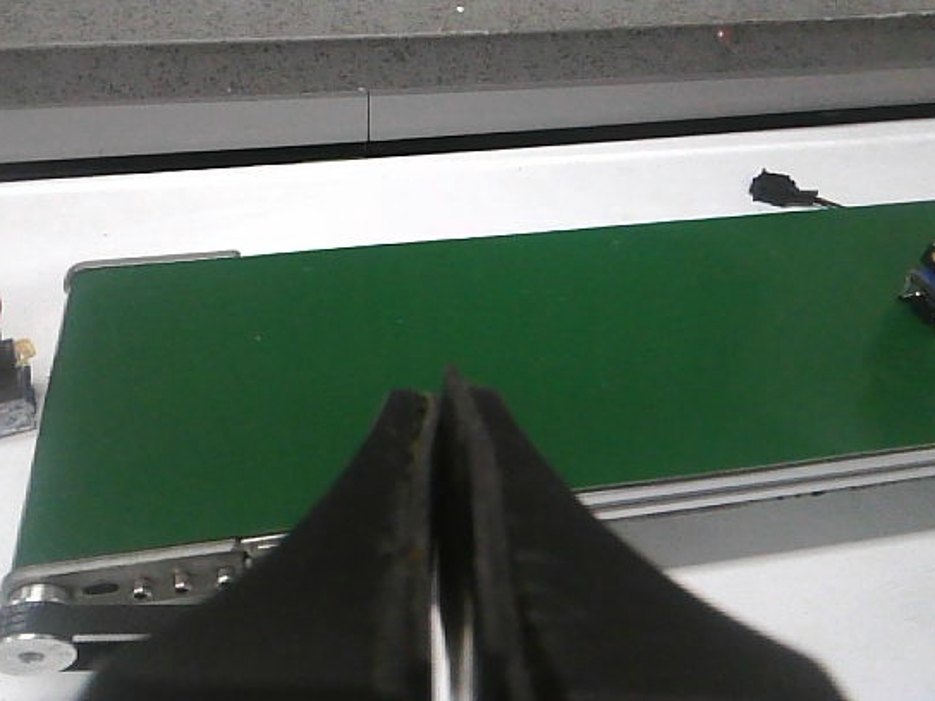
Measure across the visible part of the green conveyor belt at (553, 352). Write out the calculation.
Actual span ≈ 38.5 cm
Endpoints: (43, 420), (902, 306)
Span in the image = √((902 − 43)² + (420 − 306)²) = 867 px
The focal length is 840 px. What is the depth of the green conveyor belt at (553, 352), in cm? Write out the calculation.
Depth = focal length × actual span ÷ span in the image = 840 × 38.5 ÷ 867 = 37.3 cm
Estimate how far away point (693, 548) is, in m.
0.374
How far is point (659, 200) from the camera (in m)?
0.572
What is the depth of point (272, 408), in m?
0.347
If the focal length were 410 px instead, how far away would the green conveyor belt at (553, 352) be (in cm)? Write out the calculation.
Depth = focal length × actual span ÷ span in the image = 410 × 38.5 ÷ 867 = 18.2 cm
